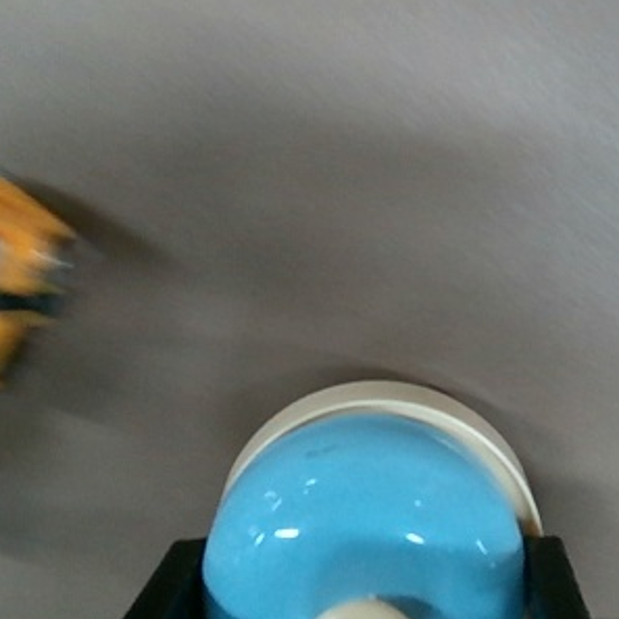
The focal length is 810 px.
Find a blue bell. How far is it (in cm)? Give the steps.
Pixel: (363, 592)
Opposite edges: (207, 545), (523, 585)
Size in the image = √((523 − 207)² + (585 − 545)²) = 319 px
True size ≈ 5.3 cm
Distance from the camera = focal length × true size ÷ size in the image = 810 × 5.3 ÷ 319 = 13.5 cm
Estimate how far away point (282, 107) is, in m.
0.161
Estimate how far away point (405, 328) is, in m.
0.167
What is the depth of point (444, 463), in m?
0.136
